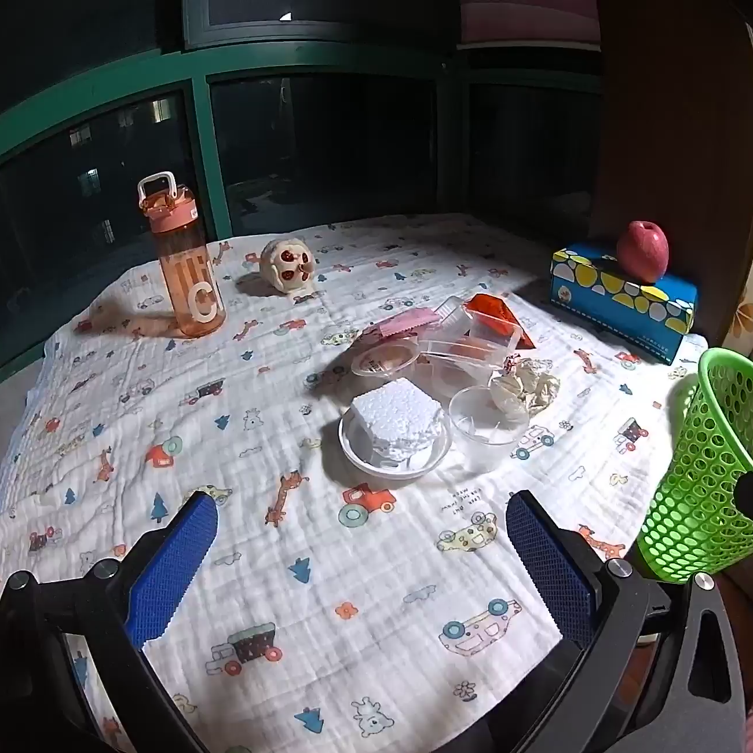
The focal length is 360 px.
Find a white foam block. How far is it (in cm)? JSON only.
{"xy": [399, 416], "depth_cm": 28.3}
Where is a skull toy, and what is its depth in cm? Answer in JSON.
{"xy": [287, 262], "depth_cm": 50.3}
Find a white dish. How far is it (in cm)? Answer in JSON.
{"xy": [354, 440], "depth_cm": 28.9}
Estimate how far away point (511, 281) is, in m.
0.541
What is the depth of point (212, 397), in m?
0.370
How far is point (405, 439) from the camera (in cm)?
26.6
